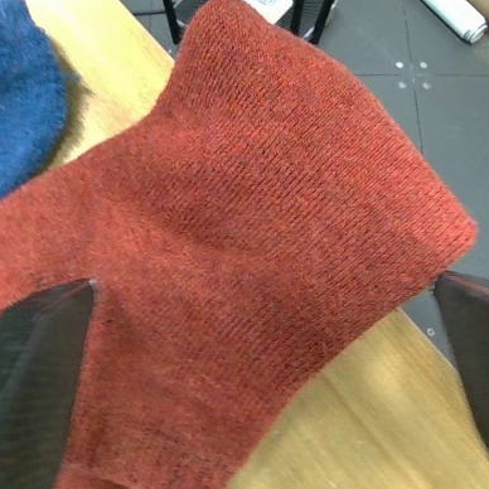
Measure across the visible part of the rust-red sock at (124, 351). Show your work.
Actual span ≈ 8.6 cm
Endpoints: (0, 202), (230, 478)
Span in pixels = √((230 - 0)² + (478 - 202)²) = 359 px
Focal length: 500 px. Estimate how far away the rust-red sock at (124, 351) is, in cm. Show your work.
Depth = focal length × actual span / span in pixels = 500 × 8.6 / 359 = 12.0 cm
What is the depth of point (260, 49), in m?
0.11
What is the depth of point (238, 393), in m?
0.11
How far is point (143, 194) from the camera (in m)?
0.12
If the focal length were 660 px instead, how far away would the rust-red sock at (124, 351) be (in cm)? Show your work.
Depth = focal length × actual span / span in pixels = 660 × 8.6 / 359 = 15.8 cm
